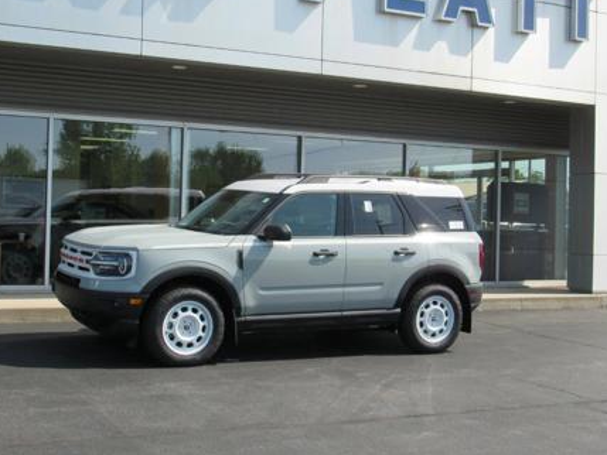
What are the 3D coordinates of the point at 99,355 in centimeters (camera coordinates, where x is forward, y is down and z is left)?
(845, 132, 210)

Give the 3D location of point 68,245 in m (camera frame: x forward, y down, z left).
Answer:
(8.46, 0.18, 2.44)

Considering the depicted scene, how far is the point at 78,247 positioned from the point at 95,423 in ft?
8.67

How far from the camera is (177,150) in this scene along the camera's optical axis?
13.3 meters

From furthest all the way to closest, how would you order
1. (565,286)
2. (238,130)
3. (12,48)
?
(565,286), (238,130), (12,48)

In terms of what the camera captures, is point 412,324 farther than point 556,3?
No

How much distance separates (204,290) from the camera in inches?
323

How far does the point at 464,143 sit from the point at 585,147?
7.08 feet

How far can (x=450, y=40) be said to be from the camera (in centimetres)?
1359

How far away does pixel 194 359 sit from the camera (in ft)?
26.5

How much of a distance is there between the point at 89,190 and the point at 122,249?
526 centimetres

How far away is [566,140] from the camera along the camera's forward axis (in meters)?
17.2

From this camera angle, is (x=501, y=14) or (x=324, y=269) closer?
(x=324, y=269)

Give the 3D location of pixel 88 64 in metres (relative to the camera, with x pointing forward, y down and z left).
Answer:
(12.38, -2.49, 3.27)

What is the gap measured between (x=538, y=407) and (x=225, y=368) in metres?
2.96

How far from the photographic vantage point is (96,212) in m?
12.9

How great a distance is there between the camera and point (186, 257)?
316 inches

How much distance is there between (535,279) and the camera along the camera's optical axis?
55.6ft

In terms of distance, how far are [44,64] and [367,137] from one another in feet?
19.0

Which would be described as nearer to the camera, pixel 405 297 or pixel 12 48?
pixel 405 297

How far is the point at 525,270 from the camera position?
16.8 metres

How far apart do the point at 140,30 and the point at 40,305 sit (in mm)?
3975

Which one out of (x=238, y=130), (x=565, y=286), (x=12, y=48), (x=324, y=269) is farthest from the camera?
(x=565, y=286)
